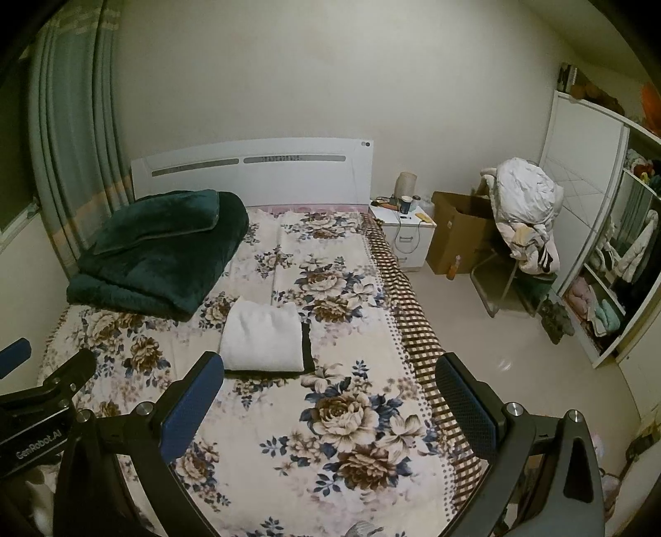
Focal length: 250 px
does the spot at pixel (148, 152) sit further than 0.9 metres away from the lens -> Yes
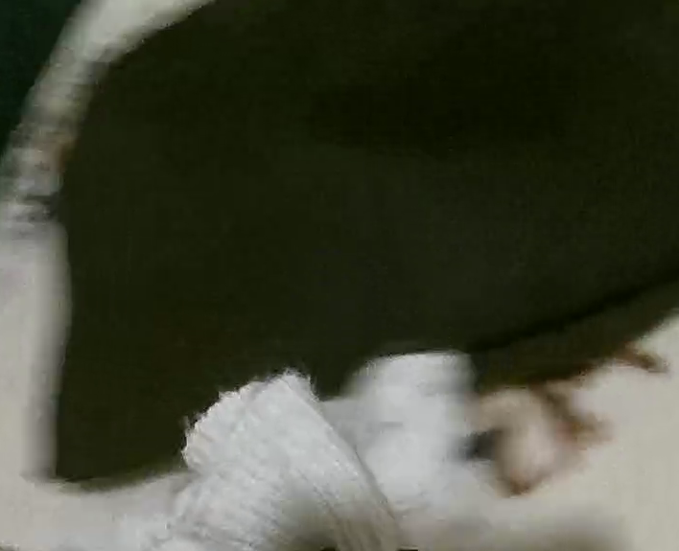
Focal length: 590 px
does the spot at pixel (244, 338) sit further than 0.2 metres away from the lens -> No
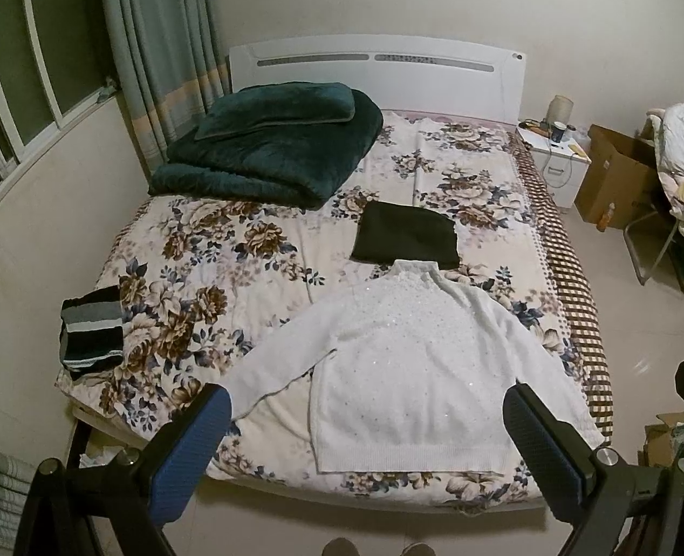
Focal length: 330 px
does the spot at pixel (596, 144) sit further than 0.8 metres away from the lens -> Yes
